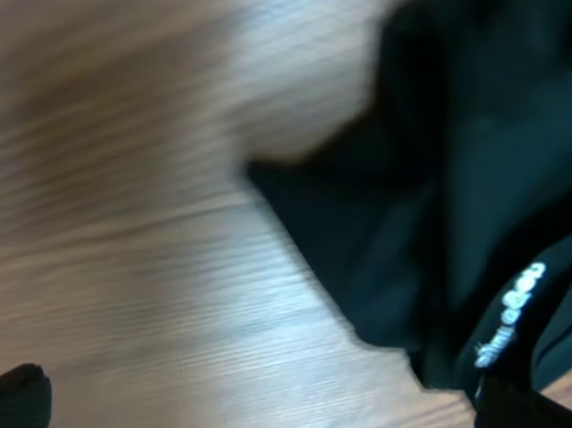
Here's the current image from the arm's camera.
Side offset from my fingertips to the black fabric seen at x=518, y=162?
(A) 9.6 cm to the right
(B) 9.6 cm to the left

A

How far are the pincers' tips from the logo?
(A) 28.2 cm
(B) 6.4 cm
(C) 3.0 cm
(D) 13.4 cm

D

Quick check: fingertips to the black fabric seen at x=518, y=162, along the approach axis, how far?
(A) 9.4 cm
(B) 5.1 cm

A

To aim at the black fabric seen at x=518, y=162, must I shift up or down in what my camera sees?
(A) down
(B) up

B

